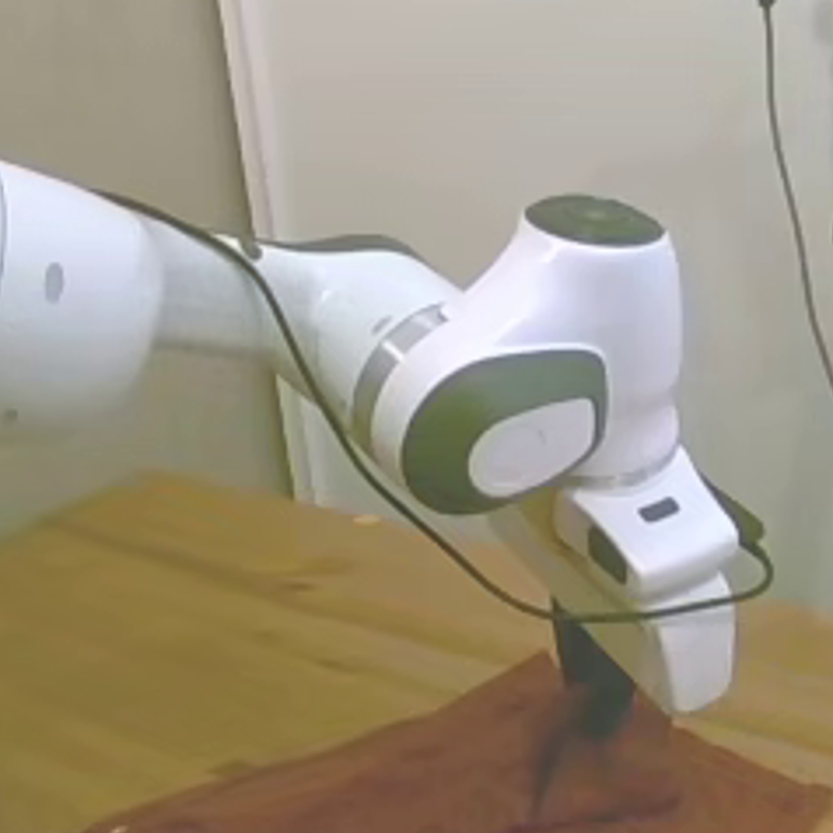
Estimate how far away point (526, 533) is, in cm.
81.1
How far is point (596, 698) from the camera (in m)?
0.804
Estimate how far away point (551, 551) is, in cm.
78.6
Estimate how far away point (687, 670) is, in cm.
69.0
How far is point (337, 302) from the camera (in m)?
0.691
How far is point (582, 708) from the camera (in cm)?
84.0
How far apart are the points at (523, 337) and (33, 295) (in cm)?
24.6
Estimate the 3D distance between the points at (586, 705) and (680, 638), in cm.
17.6
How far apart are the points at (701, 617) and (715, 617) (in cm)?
0.9
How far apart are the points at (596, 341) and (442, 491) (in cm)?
10.3
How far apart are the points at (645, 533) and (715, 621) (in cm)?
5.8
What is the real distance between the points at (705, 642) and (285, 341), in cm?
26.0
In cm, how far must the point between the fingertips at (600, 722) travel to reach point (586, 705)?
1.3
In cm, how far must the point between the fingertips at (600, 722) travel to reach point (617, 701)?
4.4
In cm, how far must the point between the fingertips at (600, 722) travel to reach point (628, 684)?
5.7
